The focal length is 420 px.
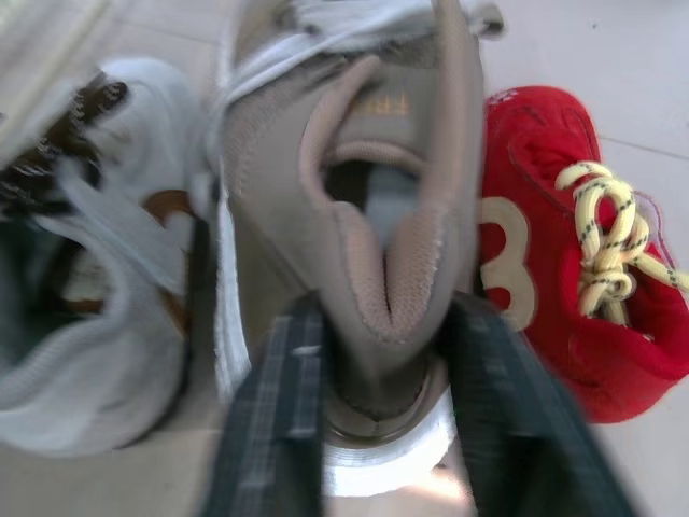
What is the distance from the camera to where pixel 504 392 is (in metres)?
0.06

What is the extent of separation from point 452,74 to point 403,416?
8.6 cm

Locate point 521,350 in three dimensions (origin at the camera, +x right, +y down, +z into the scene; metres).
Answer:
(0.029, 0.015, 0.068)

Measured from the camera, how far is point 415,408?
0.287 ft

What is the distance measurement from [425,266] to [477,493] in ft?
0.13

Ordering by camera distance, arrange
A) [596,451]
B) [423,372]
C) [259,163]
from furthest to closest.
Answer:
[259,163] → [423,372] → [596,451]

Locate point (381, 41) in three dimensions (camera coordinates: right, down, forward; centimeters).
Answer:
(1.1, -6.8, 12.9)

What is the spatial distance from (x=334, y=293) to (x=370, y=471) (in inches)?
2.00

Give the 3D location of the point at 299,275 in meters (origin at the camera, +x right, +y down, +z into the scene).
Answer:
(-0.011, 0.003, 0.103)

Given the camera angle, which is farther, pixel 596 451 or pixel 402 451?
pixel 402 451

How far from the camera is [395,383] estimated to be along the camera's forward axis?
8.0 cm

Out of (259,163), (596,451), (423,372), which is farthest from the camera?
(259,163)

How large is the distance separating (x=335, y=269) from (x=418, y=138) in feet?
0.17

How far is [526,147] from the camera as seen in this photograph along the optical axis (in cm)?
17.5

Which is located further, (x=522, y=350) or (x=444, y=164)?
(x=444, y=164)

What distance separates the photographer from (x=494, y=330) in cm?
7.1

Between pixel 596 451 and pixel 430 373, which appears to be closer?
pixel 596 451

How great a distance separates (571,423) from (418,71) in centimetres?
9.9

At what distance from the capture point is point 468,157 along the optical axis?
0.326 feet

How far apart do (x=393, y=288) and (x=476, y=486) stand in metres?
0.04

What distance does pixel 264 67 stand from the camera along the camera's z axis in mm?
135

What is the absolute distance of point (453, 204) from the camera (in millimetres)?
86

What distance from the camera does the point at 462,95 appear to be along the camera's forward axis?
0.11 meters
